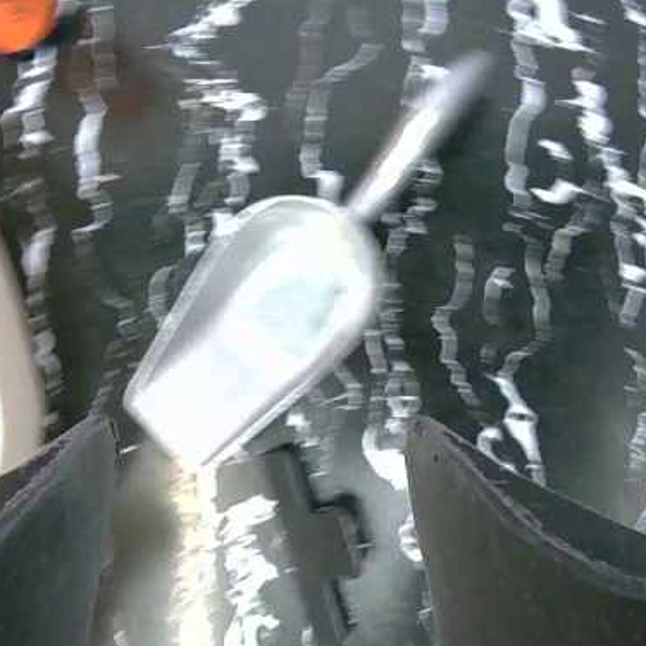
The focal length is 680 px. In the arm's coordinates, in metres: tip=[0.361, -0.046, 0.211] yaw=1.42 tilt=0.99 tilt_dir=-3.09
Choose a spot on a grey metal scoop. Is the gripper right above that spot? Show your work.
Grey metal scoop: pixel (278, 298)
Where the gripper would land: (384, 420)
Gap right in the picture: about -0.051 m
Gap up in the picture: about 0.062 m
Picture right, in the arm's axes = (cos(yaw), sin(yaw)) = (cos(1.42), sin(1.42)) = (0.150, 0.989)
Picture up, in the arm's axes = (-sin(yaw), cos(yaw)) = (-0.989, 0.150)
Move = gap right * picture right + gap up * picture up = -0.051 * (0.150, 0.989) + 0.062 * (-0.989, 0.150) = (-0.069, -0.041) m
New position = tip + move = (0.361, -0.046) + (-0.069, -0.041) = (0.292, -0.087) m
Length of the move = sqrt((-0.069)^2 + (-0.041)^2) = 0.080 m
Lined up (within 0.02 m)? 0.080 >= 0.02, so no
